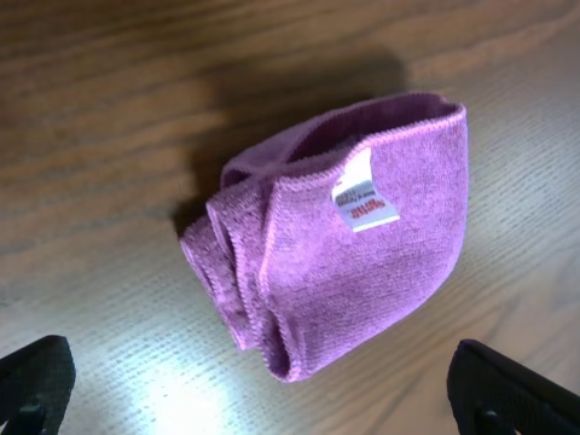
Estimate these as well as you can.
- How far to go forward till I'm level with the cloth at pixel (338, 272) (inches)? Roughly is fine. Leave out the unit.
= 4
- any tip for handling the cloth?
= Pinch a raised fold gently
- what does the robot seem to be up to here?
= It looks to be about to pick up or fold a purple cloth on a wooden surface.
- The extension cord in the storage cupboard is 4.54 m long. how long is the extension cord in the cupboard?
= The extension cord is 4.54 m long.
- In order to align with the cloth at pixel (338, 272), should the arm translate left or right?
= right
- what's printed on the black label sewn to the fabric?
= The label is white, not black; the print is too blurry to read
